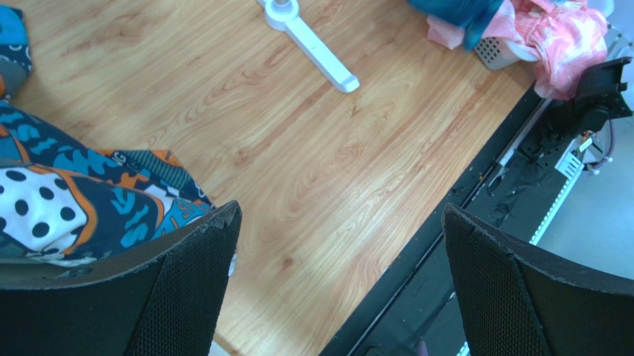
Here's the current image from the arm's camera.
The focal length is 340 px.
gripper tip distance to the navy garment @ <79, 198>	8.6 inches
